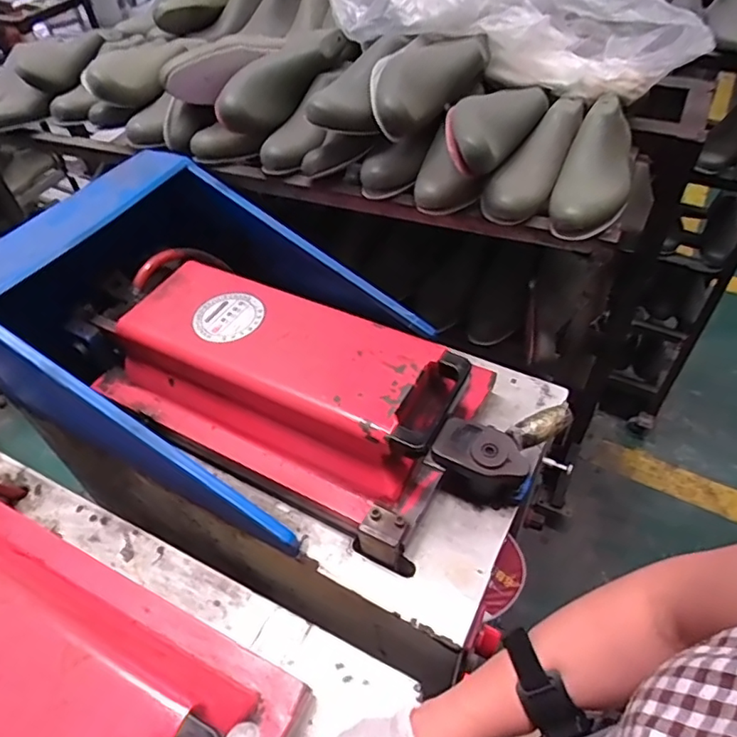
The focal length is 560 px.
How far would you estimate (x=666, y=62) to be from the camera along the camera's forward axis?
0.771 metres

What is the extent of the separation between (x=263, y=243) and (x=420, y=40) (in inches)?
15.20

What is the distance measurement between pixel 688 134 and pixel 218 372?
0.754m

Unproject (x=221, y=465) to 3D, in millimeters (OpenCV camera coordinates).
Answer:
(-193, 127, 736)

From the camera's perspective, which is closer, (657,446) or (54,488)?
(54,488)

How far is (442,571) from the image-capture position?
25.36 inches

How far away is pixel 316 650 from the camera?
0.592 metres

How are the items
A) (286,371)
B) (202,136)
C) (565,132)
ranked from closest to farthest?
(286,371), (565,132), (202,136)

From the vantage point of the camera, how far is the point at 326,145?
81.2 cm

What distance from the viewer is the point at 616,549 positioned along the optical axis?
1.515 meters

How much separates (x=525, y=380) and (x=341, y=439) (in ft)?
1.050

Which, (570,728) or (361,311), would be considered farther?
(361,311)

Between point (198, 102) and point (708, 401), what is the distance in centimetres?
176.1

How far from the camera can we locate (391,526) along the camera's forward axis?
2.024 ft

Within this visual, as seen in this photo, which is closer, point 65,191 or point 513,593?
point 513,593

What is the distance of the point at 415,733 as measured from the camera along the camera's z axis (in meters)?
0.446

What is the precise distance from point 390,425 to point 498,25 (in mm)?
567

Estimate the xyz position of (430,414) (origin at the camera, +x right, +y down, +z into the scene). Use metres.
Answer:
(0.079, 0.058, 0.713)

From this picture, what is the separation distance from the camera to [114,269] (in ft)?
2.887

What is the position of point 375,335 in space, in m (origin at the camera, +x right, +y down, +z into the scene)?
(0.009, -0.042, 0.712)

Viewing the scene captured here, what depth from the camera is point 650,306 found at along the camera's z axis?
4.968ft

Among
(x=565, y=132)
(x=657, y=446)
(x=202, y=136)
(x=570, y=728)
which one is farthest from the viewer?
(x=657, y=446)

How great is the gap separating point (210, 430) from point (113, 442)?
0.385ft
